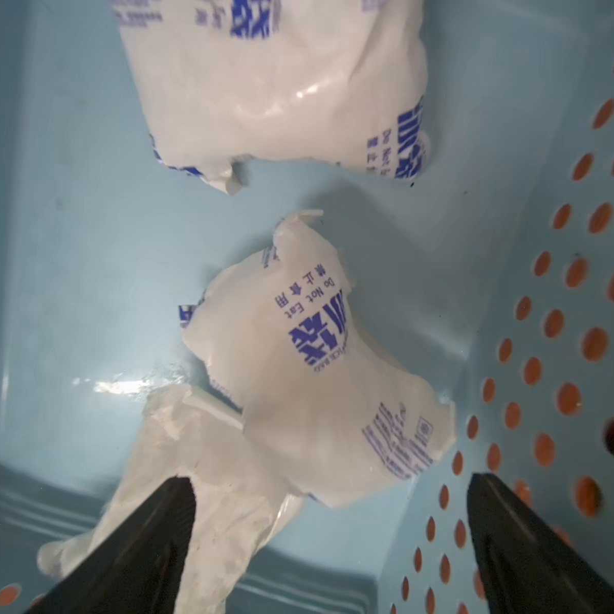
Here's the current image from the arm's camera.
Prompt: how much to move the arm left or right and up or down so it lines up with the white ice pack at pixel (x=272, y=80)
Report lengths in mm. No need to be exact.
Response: 16 mm left and 96 mm up in the gripper frame.

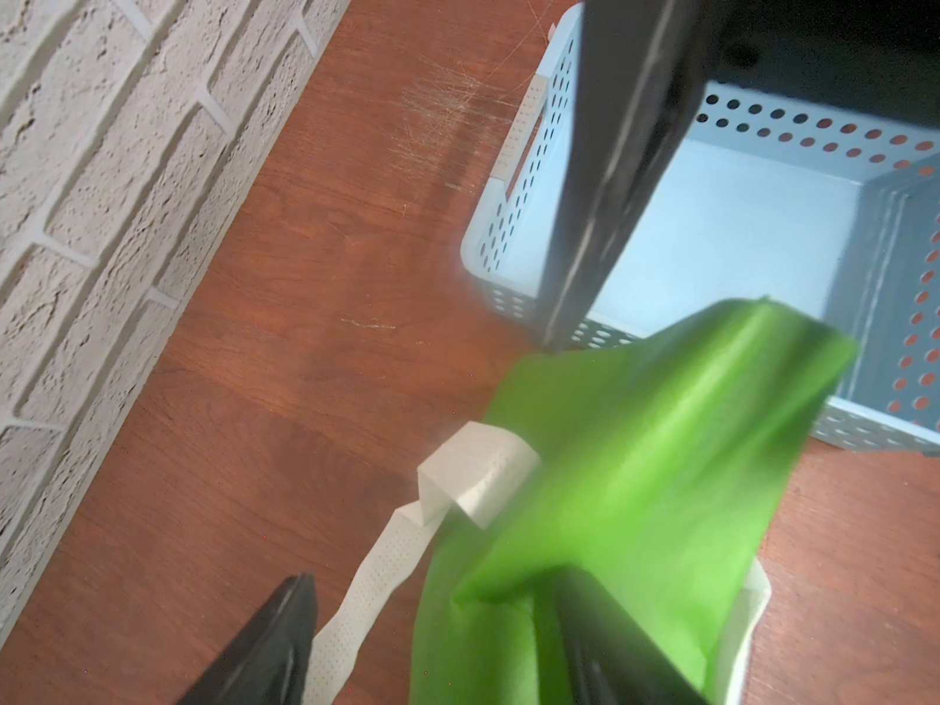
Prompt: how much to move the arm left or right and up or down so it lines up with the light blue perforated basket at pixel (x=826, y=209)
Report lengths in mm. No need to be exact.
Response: 299 mm right and 50 mm up in the gripper frame.

